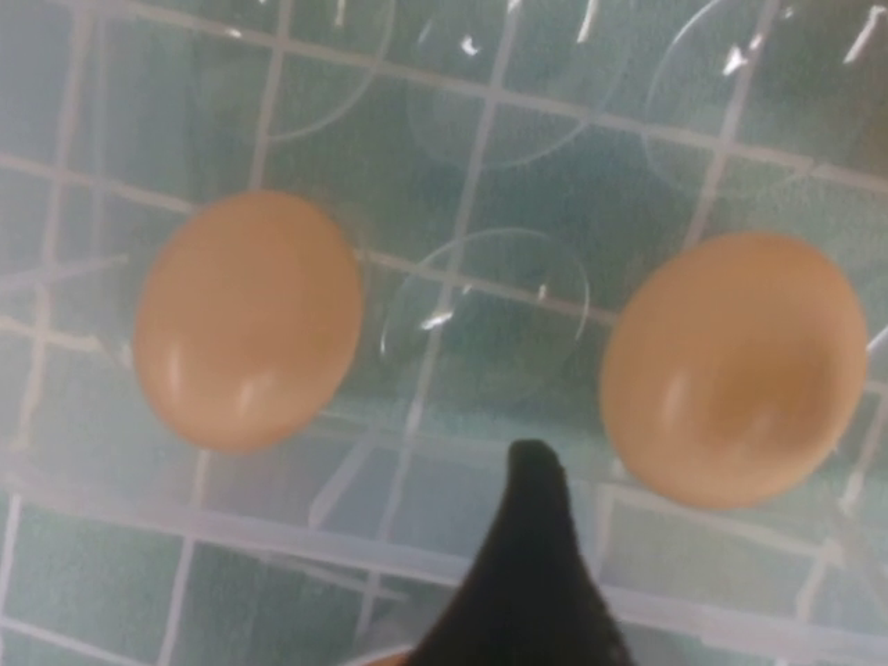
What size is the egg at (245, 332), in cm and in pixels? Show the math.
Actual size ≈ 5.3 cm
Endpoints: (216, 448), (280, 193)
Size in pixels = sqrt((280 - 216)^2 + (448 - 193)^2) = 263 px
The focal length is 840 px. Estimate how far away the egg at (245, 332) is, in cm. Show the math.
Distance from the camera = focal length * actual size / size in pixels = 840 * 5.3 / 263 = 16.9 cm
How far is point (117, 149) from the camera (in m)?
0.198
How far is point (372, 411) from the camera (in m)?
0.201
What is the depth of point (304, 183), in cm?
19.2
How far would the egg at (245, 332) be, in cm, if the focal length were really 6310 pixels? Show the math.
Distance from the camera = focal length * actual size / size in pixels = 6310 * 5.3 / 263 = 127.2 cm
